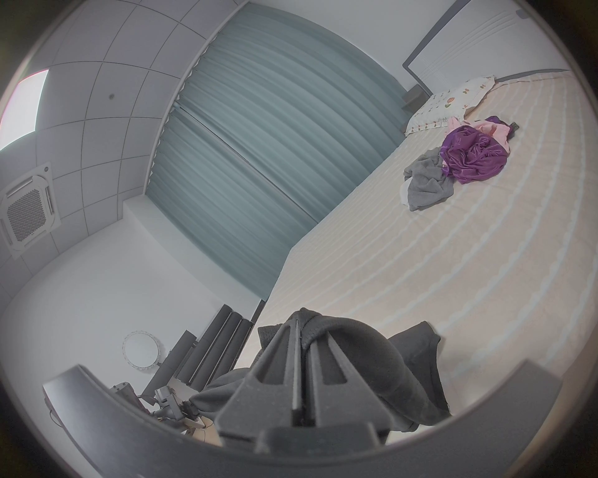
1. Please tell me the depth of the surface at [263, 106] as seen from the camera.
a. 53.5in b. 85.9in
a
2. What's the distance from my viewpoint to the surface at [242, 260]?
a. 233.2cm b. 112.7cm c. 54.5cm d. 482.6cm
a
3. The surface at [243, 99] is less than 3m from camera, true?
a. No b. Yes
b
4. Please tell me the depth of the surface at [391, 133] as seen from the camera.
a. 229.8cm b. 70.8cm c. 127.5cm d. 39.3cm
c
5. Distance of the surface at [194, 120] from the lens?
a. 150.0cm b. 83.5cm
a
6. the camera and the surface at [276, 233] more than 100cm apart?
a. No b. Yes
b
